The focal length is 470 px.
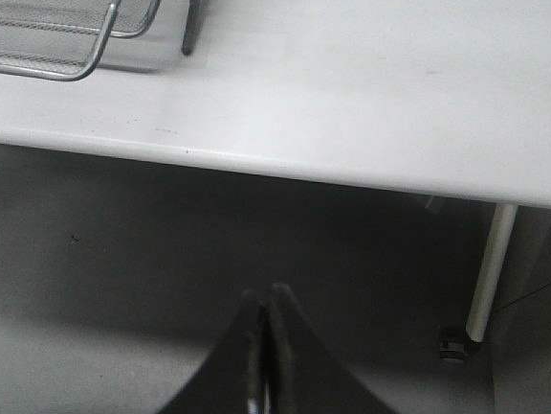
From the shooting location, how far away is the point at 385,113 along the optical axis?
446mm

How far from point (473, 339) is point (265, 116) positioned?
753 millimetres

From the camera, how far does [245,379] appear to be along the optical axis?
0.074 metres

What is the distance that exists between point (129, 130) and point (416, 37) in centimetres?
30.3

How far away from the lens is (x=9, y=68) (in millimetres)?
327

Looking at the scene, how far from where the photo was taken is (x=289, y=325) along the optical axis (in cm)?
9.2

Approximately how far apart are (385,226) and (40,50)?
2.992ft

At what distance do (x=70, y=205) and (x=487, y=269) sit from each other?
3.221 feet

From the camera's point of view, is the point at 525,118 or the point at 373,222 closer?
the point at 525,118

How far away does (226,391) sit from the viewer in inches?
2.80

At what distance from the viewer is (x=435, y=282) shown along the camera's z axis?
1.138 metres

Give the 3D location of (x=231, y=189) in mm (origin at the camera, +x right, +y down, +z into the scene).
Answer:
(-116, -46, 1224)

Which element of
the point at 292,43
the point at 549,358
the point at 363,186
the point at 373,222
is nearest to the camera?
the point at 363,186

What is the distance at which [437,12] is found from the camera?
0.502 metres

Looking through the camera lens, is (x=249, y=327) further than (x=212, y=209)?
No

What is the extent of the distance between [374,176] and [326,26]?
181 mm

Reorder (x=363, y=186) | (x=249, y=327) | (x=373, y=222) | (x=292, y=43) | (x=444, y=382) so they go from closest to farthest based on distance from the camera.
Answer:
(x=249, y=327) → (x=363, y=186) → (x=292, y=43) → (x=444, y=382) → (x=373, y=222)

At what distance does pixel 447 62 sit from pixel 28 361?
3.437 ft

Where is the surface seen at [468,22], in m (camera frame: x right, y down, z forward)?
(0.200, -0.192, 0.497)

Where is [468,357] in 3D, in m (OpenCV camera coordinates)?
(0.416, 0.325, 1.047)

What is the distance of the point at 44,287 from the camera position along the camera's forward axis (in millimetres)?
1126

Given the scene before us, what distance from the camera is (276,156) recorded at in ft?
1.388

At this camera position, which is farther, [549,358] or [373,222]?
[373,222]
